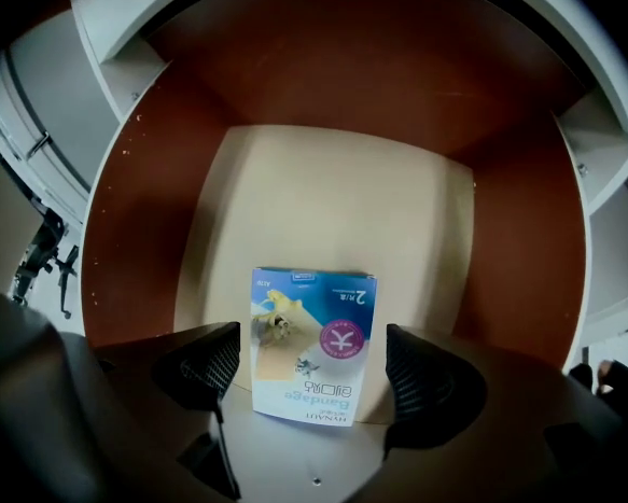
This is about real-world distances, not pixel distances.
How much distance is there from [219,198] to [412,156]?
0.644 ft

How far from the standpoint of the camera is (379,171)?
5.20 inches

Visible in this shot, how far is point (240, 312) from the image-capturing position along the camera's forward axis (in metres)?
0.144

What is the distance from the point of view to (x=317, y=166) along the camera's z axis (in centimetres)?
13.9

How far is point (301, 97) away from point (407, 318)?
0.208m

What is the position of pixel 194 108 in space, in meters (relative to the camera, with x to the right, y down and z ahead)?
(-0.112, -0.135, 0.100)

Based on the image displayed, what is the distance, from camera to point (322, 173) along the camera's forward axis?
138 mm

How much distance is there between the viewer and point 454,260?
0.406ft

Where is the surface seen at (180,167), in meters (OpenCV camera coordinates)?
(-0.127, -0.079, 0.117)

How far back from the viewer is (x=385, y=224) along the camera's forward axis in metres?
0.131

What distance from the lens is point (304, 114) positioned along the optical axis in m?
0.124

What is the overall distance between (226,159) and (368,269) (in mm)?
182

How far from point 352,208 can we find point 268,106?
12.5cm

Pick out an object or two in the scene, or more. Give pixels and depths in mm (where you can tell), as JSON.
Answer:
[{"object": "small box", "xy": [315, 339]}, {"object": "open drawer", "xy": [281, 194], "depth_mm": 142}]

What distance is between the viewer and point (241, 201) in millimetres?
146
